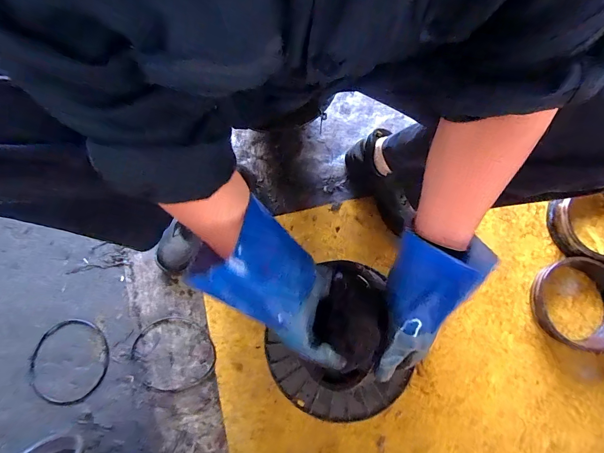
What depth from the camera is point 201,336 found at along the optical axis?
632 millimetres

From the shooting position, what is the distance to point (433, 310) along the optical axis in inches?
12.84

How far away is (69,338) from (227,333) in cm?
30.9

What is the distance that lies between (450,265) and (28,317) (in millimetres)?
780

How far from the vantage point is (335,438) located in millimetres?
579

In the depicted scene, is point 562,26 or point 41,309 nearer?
point 562,26

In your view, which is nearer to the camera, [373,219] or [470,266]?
[470,266]

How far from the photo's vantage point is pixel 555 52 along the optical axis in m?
0.215

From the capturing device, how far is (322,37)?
23.3 cm

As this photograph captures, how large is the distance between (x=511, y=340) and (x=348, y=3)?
644 mm

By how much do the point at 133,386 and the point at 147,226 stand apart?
34.2 centimetres

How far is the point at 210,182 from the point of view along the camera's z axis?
28.0cm

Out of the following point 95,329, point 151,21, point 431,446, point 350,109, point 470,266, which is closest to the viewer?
point 151,21

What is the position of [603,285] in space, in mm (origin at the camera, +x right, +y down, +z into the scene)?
(559, 109, 589)

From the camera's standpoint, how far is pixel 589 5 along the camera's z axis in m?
0.191

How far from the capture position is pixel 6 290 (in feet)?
2.066

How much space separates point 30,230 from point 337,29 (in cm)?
74.2

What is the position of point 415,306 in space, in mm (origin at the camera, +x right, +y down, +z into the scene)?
(121, 85, 339)

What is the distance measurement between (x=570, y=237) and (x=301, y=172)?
1.777 feet

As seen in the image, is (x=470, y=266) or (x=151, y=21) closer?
(x=151, y=21)

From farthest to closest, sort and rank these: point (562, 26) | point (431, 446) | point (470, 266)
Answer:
point (431, 446), point (470, 266), point (562, 26)

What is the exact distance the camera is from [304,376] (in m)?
0.516

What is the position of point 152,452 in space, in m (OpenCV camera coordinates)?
(-0.276, 0.416, 0.585)
